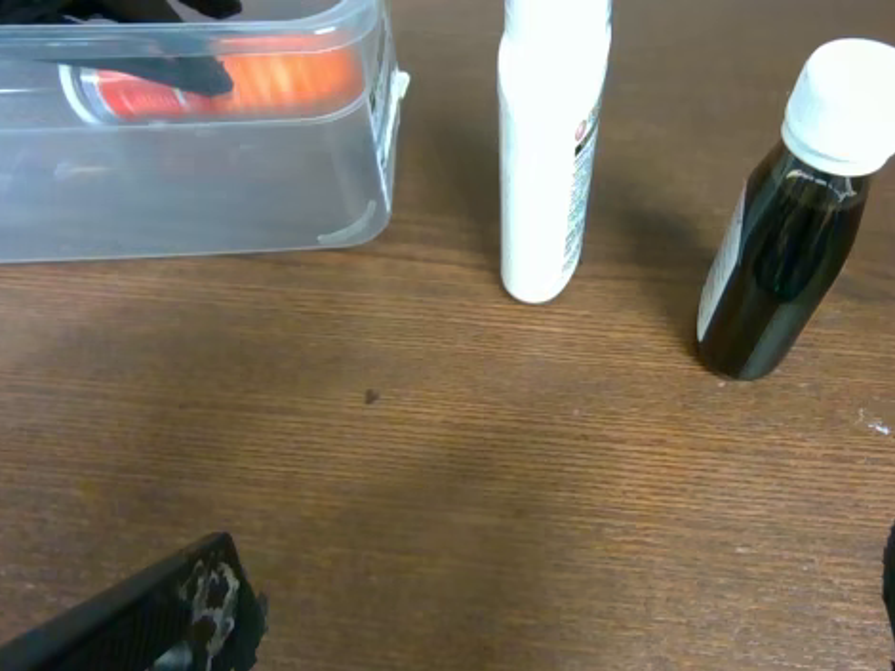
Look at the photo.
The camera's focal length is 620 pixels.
In this frame rotated by 180 degrees, is the white cap at pixel <859, 94> to the right or left of the white bottle at pixel <564, 124>? Answer: left
The white cap at pixel <859, 94> would vanish from the frame earliest under a pan in which direction, right or left? Answer: left
